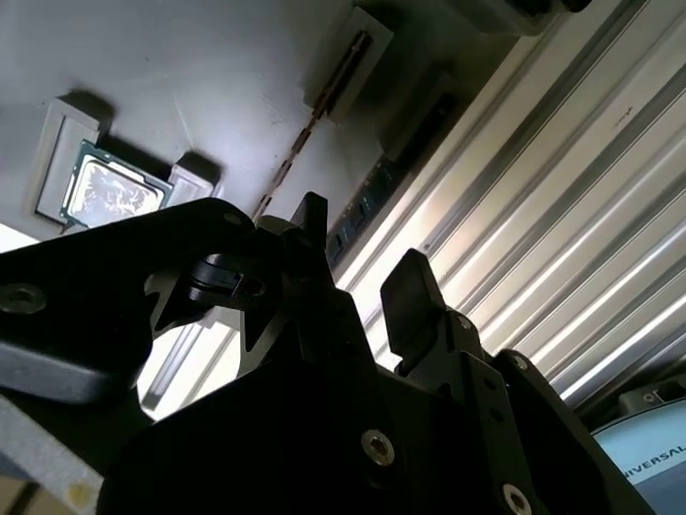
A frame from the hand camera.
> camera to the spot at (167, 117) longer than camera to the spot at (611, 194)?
no
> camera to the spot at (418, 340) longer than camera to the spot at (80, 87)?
no
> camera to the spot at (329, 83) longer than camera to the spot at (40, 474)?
yes
